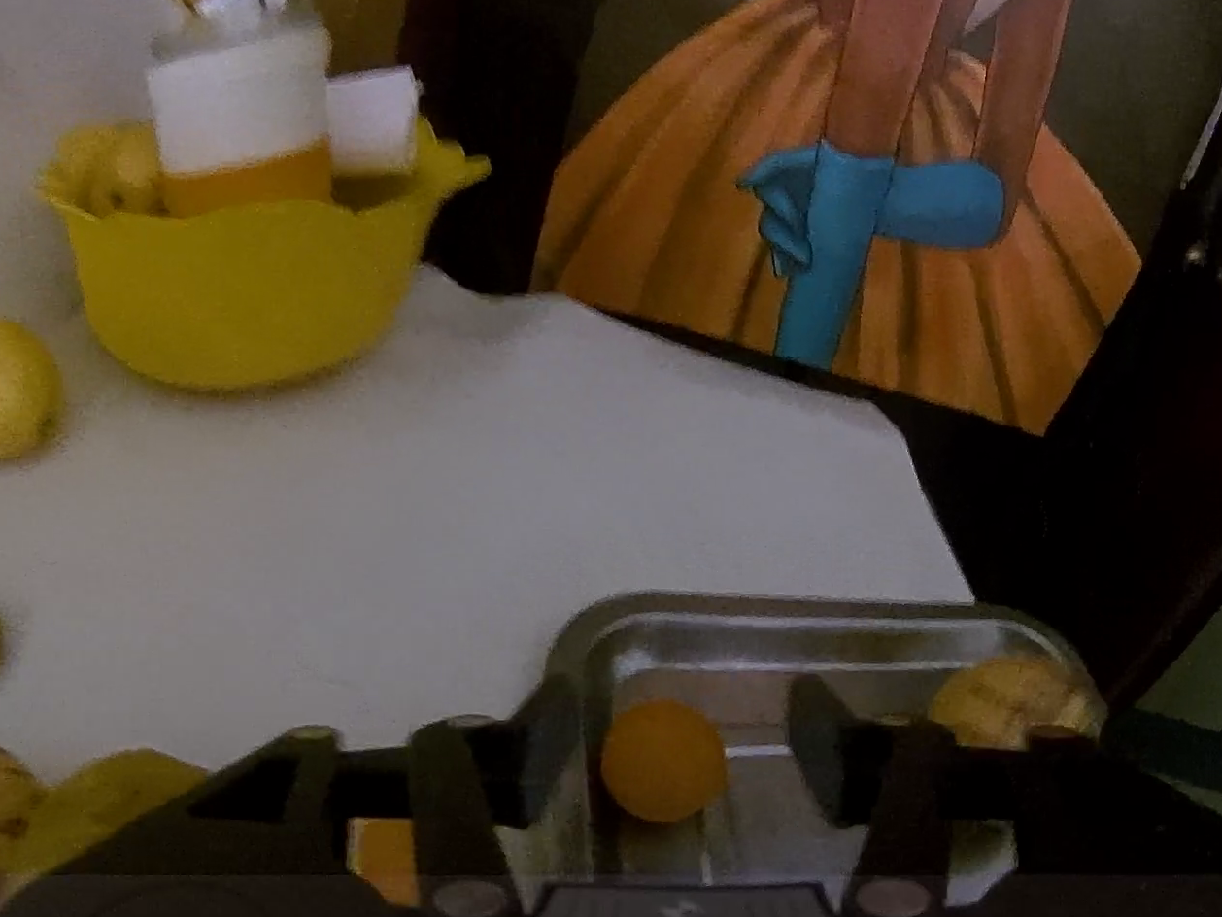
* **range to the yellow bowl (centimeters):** 23.6
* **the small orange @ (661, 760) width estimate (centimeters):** 3.3
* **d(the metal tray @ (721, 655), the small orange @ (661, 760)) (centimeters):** 6.5
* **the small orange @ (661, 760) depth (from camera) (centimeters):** 18.0
